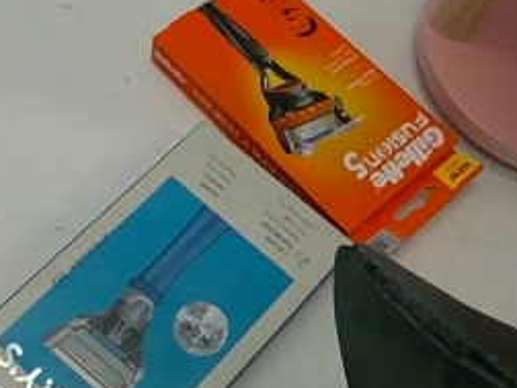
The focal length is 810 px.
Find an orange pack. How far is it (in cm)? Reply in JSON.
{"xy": [257, 56], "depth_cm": 50.8}
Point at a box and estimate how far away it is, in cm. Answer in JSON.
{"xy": [115, 347], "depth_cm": 40.9}
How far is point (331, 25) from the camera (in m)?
0.522
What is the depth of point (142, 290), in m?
0.423
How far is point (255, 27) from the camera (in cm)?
51.8
